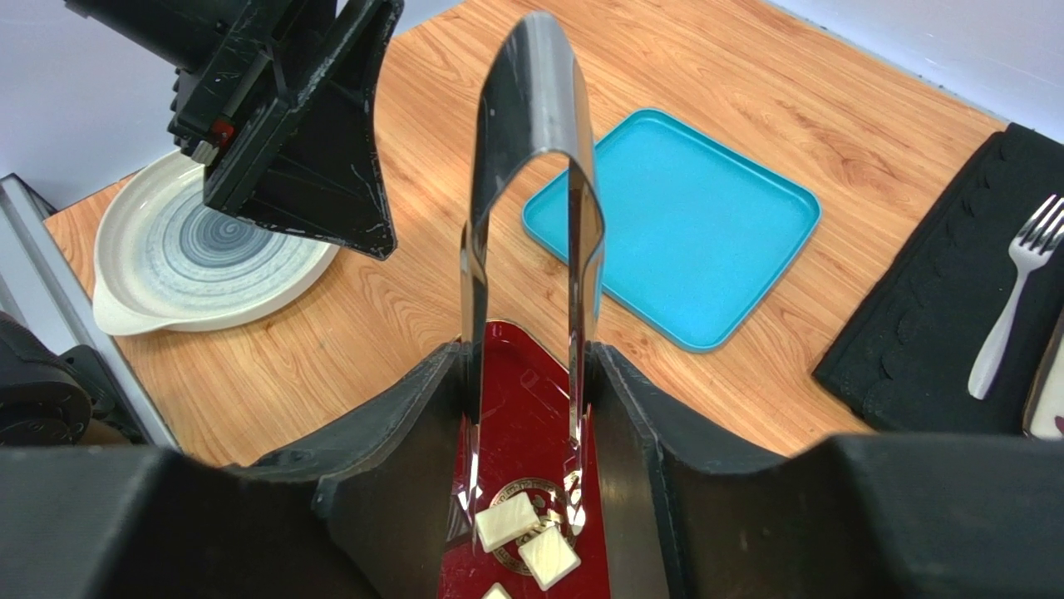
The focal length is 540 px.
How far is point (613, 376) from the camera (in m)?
0.11
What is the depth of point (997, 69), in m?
0.51
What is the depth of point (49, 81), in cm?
43.9
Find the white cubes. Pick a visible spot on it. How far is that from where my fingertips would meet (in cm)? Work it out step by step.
Where the fingertips would meet: pixel (522, 359), depth ≈ 14.9 cm
White cubes: pixel (503, 525), depth ≈ 30.7 cm
Ahead = object depth - fingertip depth = 30.7 - 14.9 = 15.8 cm
Right of the fingertips ≈ -1.2 cm
Down from the fingertips ≈ 11.4 cm
Straight-line distance = √(ahead² + right² + down²) = √(15.8² + (-1.2)² + 11.4²) = 19.5 cm
